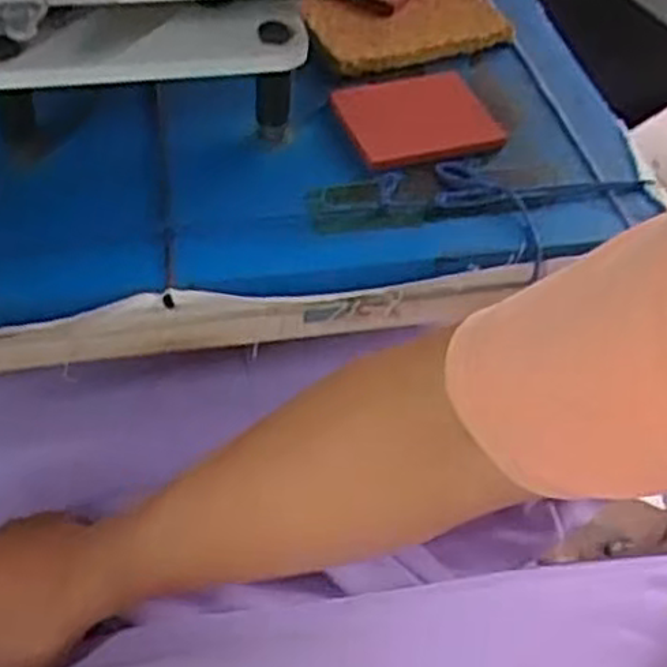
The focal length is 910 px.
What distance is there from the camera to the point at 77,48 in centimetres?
49.1

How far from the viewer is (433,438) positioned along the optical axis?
40.4 cm

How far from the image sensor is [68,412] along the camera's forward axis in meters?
0.553

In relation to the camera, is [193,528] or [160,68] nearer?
[193,528]

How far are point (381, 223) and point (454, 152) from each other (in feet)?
0.263

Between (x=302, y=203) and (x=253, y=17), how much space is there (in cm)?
10.7

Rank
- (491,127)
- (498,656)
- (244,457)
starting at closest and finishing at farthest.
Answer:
(244,457), (498,656), (491,127)

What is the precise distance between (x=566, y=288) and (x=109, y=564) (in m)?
0.250

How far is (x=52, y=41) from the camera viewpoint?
1.595 feet

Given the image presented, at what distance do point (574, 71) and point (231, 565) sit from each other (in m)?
0.424

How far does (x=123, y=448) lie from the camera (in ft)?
1.837

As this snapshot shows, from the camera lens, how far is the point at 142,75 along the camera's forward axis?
0.505 metres

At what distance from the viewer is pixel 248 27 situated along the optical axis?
0.519 m

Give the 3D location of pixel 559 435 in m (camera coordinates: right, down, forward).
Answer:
(0.084, 0.038, 0.339)

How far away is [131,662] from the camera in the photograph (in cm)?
47.8

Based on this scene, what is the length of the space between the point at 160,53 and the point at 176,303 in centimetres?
13.8

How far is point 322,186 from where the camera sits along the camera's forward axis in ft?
1.770

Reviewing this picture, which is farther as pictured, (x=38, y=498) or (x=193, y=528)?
(x=38, y=498)

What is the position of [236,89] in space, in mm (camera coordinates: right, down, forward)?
(-57, -143, 539)

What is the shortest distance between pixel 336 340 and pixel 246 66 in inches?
6.44

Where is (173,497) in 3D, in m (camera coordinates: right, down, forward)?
(-0.075, 0.077, 0.424)

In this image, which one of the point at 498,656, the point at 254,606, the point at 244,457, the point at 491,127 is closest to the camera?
the point at 244,457

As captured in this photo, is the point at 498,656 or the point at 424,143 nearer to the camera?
the point at 498,656
